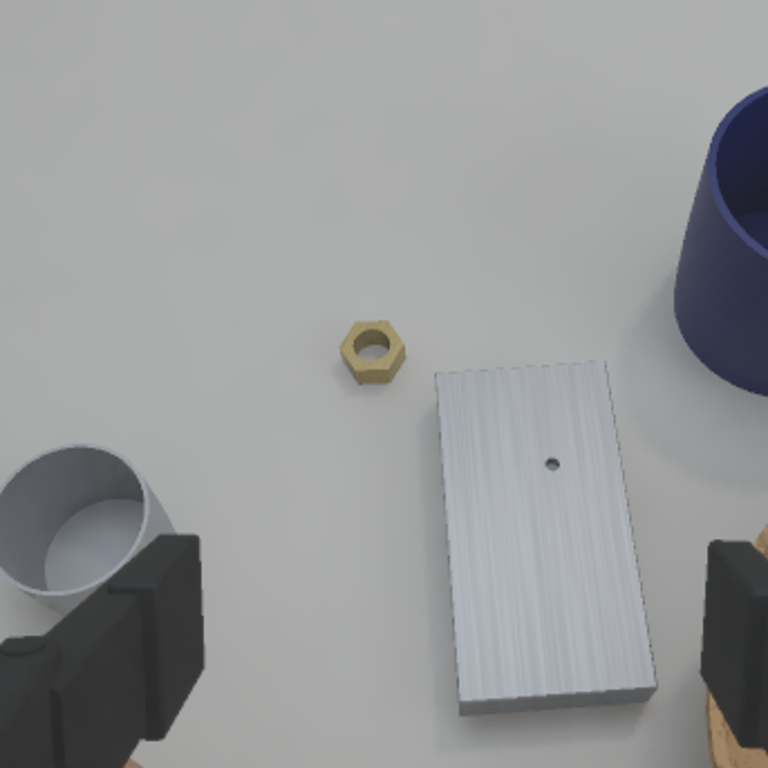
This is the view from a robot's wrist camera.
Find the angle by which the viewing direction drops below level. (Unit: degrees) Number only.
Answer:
61
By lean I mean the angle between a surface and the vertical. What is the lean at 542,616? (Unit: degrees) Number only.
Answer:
90
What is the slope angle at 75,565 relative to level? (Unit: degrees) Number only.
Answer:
0
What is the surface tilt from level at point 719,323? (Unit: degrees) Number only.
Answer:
88
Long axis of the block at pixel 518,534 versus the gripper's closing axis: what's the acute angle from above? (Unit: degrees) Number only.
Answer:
85
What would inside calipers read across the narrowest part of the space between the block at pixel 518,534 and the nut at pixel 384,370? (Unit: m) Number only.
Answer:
0.02
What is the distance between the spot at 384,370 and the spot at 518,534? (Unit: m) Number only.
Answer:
0.08
